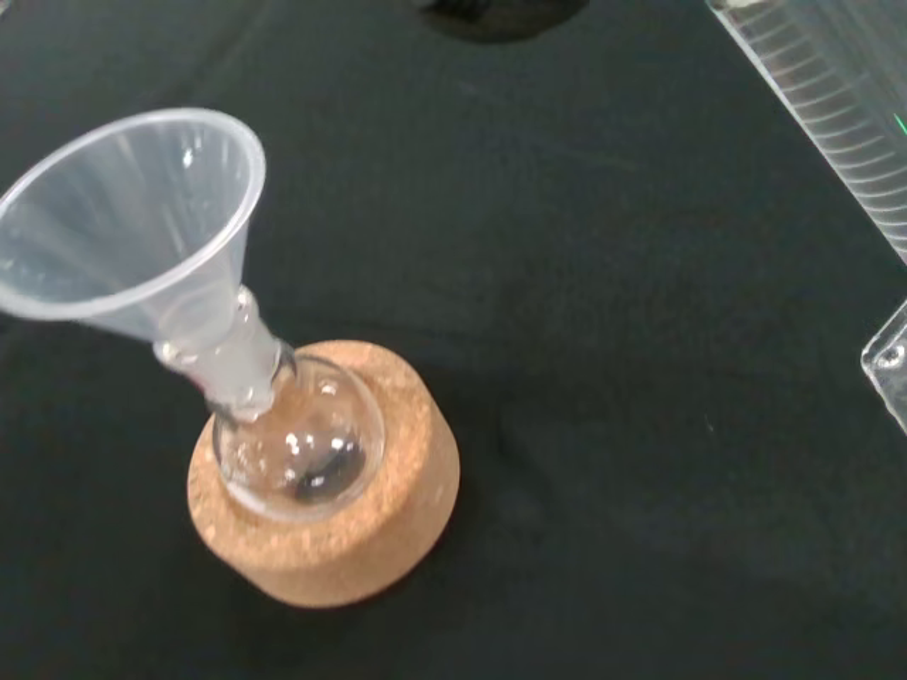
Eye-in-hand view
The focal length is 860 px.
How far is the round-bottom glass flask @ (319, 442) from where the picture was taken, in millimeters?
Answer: 243 millimeters.
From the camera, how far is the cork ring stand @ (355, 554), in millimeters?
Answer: 242 millimeters.
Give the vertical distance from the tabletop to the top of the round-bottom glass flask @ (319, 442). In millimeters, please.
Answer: 63 millimeters.
